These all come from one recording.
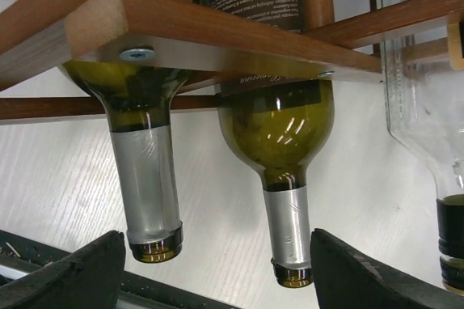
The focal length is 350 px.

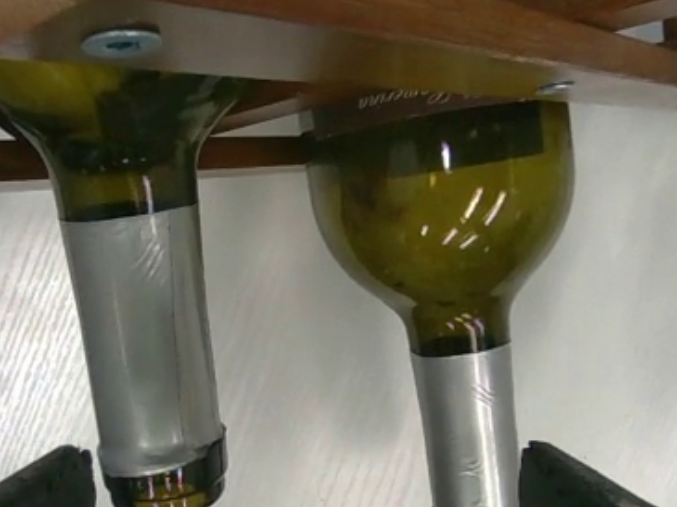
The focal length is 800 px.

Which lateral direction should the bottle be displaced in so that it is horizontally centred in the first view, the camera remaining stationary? right
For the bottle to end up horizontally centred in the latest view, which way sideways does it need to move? right
